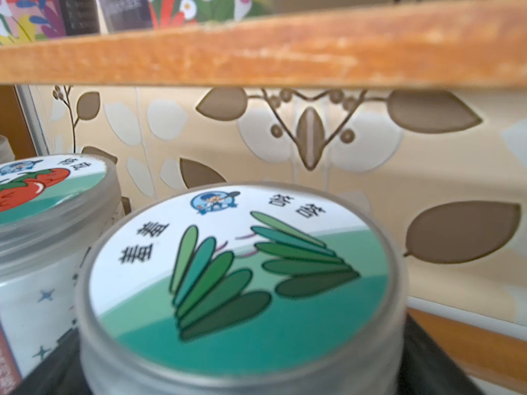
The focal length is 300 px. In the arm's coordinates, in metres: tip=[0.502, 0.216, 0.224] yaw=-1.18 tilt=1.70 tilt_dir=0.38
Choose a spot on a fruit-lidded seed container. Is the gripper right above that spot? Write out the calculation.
Fruit-lidded seed container: at (240, 290)
Where the gripper would land: (241, 328)
Gap right in the image: about 0.003 m
Gap up in the image: about -0.017 m (measured parallel to the ground, though from here the point appears above the landing spot)
Image right, in the arm's axes = (cos(yaw), sin(yaw)) = (cos(-1.18), sin(-1.18)) = (0.381, -0.925)
Image up, in the arm's axes = (-sin(yaw), cos(yaw)) = (0.925, 0.381)
Move = gap right * image right + gap up * image up = 0.003 * (0.381, -0.925) + (-0.017) * (0.925, 0.381) = (-0.015, -0.009) m
Target = tip + move = (0.502, 0.216) + (-0.015, -0.009) = (0.487, 0.207) m
Length of the move = sqrt((-0.015)^2 + (-0.009)^2) = 0.017 m
Lined up (within 0.02 m)? 0.017 < 0.02, so yes
